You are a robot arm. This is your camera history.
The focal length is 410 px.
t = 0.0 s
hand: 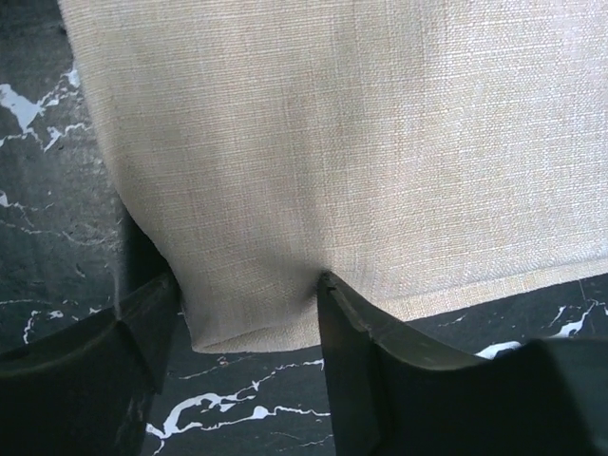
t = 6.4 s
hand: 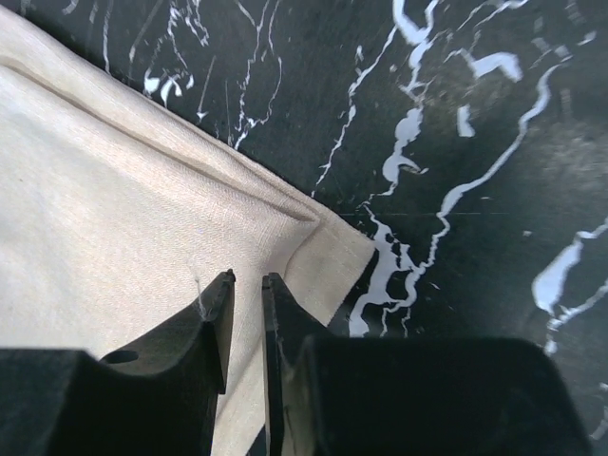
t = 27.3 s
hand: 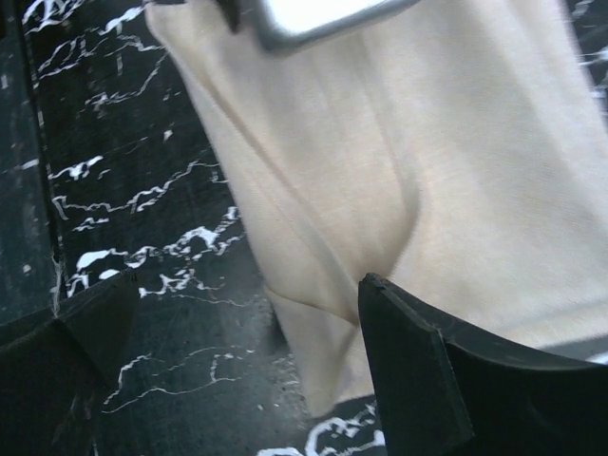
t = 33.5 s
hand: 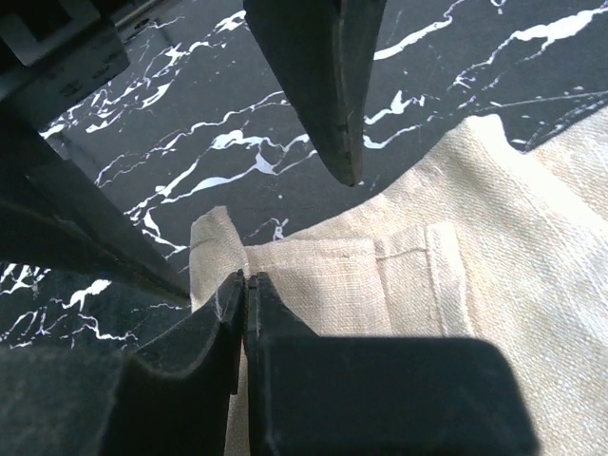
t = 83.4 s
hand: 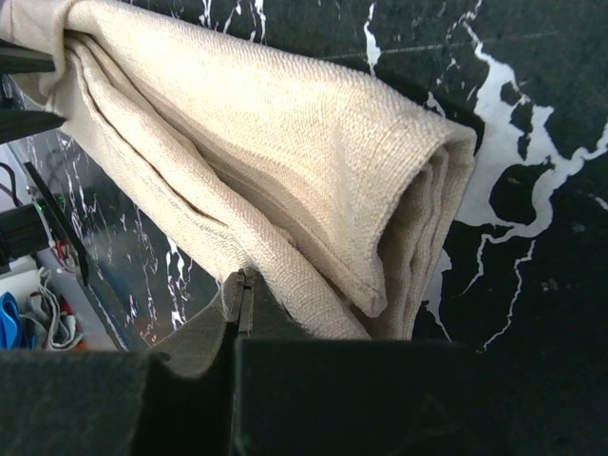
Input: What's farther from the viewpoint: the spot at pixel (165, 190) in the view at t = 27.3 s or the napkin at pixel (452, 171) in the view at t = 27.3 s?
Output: spot at pixel (165, 190) in the view at t = 27.3 s
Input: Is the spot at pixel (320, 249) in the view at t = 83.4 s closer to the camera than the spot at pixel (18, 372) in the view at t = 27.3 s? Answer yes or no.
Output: No.
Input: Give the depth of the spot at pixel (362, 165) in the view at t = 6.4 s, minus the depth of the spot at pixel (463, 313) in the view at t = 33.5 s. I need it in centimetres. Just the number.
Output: 2.9
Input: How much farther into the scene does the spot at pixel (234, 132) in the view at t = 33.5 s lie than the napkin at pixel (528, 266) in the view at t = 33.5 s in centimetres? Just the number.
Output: 9.4
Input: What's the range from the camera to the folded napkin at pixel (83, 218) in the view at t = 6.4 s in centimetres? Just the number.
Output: 22.6
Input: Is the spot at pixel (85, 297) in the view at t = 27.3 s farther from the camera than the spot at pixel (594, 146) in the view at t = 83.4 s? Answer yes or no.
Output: Yes.
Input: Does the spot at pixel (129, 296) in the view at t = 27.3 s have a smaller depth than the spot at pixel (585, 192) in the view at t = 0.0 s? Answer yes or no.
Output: Yes.
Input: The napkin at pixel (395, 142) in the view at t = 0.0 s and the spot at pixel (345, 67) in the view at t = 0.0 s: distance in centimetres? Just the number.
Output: 3.0
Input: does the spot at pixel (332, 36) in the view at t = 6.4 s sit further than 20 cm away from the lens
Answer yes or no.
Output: No.
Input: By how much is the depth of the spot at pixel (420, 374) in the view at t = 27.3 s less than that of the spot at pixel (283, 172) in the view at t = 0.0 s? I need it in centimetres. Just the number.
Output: 4.7
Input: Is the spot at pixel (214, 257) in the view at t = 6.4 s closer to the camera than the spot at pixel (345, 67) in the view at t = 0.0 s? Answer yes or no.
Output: No.
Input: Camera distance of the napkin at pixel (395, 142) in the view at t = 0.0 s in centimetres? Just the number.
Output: 14.2
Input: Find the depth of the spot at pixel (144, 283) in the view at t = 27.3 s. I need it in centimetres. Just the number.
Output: 25.4
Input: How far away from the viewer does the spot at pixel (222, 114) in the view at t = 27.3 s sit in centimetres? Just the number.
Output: 25.4
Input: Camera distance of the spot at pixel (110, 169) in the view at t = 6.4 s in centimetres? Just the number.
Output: 20.6
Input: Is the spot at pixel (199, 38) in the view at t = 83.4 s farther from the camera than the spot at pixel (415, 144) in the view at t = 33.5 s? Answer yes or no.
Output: No.
